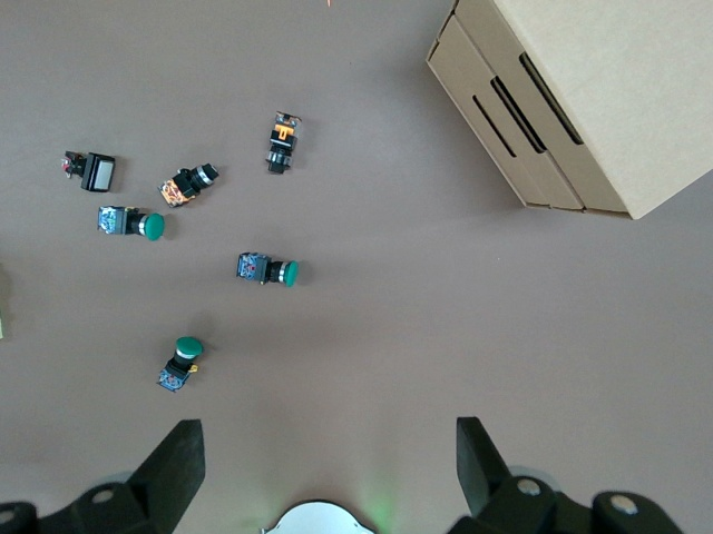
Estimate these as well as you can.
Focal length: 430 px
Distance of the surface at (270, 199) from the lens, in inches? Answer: ~23.7 inches
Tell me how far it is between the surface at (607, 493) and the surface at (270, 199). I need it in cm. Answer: ~55.6 centimeters
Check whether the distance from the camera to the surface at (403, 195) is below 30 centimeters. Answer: no
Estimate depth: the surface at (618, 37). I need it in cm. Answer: ~32.7 centimeters
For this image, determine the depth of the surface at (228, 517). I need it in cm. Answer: ~69.9 centimeters
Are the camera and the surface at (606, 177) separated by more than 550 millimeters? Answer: no
